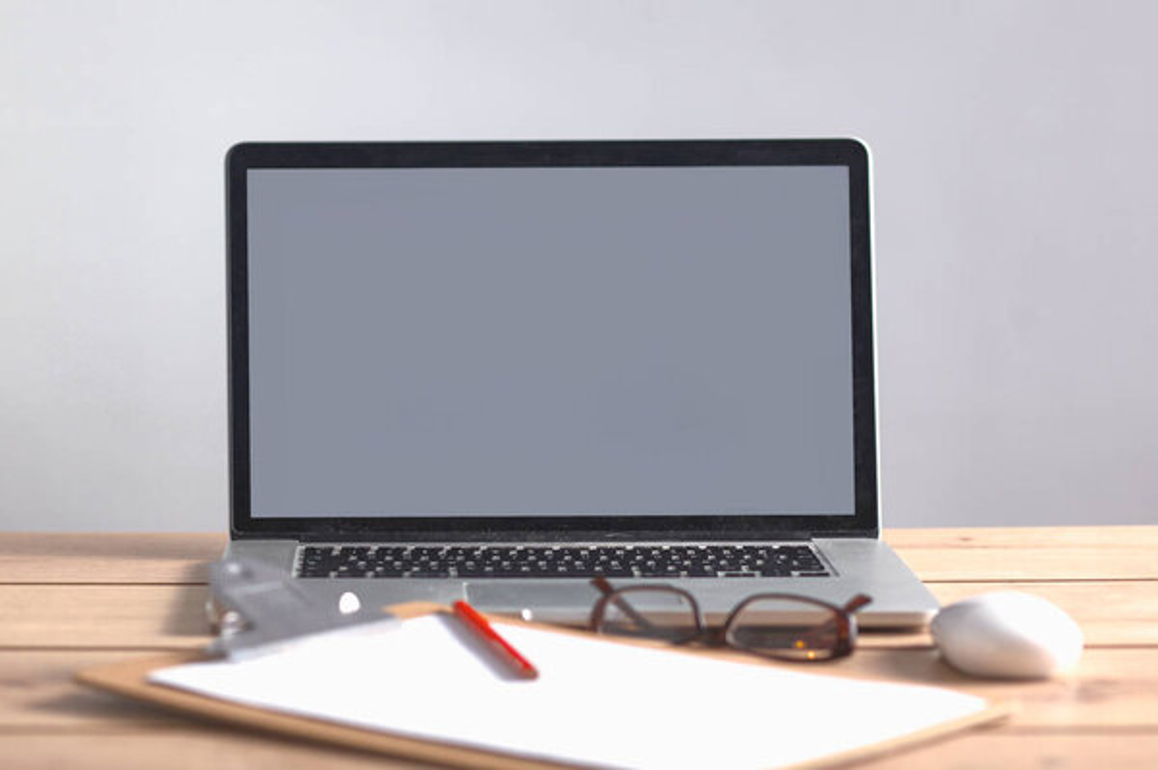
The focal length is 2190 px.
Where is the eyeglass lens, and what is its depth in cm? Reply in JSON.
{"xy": [786, 630], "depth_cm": 104.4}
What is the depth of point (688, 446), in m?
1.243
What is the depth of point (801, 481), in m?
1.237
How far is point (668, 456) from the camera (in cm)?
124.4
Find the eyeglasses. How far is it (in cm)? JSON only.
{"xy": [740, 626], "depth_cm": 104.7}
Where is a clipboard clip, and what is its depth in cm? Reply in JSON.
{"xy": [273, 610], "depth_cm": 100.1}
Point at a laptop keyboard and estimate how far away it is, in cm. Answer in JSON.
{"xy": [564, 560], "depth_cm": 117.5}
